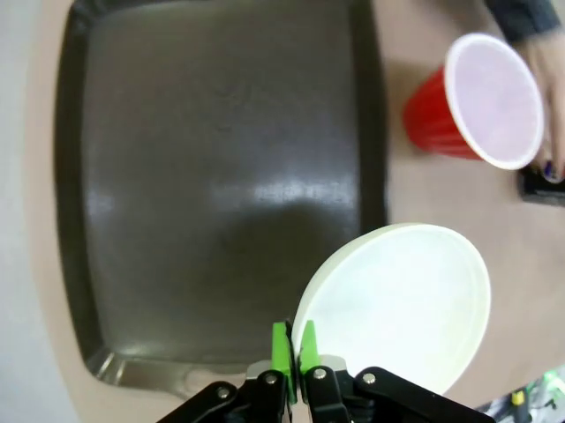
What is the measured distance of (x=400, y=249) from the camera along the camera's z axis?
137 mm

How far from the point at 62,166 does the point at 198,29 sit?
17.0cm

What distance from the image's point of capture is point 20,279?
0.831 feet

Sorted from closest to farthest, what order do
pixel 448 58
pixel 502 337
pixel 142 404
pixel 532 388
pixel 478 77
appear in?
1. pixel 448 58
2. pixel 478 77
3. pixel 142 404
4. pixel 502 337
5. pixel 532 388

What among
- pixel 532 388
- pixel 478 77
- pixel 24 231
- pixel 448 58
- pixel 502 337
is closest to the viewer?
pixel 448 58

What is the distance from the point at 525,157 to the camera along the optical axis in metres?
0.181

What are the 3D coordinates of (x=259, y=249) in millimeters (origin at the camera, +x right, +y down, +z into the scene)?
(-19, 28, 272)

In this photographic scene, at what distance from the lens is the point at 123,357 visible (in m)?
0.271

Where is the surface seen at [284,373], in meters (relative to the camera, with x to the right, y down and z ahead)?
(0.001, 0.055, 0.103)

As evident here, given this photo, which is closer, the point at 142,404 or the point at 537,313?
the point at 142,404

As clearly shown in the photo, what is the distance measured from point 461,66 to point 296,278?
0.225 metres

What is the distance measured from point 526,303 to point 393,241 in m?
0.341

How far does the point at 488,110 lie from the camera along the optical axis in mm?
227

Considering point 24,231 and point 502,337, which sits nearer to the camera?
point 24,231

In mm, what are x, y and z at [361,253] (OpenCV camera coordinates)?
(34, 16, 133)

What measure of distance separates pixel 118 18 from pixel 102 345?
318 millimetres

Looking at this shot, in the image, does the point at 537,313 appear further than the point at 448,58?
Yes

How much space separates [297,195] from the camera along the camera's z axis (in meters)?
0.270

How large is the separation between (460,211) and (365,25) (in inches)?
8.00

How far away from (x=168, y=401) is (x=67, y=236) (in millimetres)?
196

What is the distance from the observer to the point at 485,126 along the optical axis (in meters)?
0.230

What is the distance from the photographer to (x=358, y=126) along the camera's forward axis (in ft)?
0.879

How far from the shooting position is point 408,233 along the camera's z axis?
132 mm
